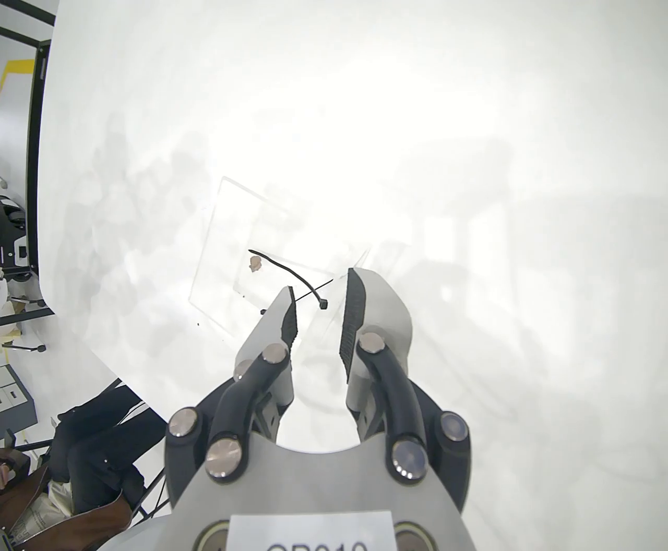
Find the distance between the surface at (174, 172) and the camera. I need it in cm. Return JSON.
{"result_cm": 22}

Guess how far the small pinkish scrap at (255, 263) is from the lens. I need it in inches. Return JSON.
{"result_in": 8}

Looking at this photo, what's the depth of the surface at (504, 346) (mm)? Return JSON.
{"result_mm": 148}

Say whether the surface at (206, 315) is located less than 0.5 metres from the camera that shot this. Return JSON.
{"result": true}

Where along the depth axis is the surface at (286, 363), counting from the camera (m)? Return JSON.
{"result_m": 0.08}

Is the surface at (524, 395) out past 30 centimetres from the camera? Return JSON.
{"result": false}

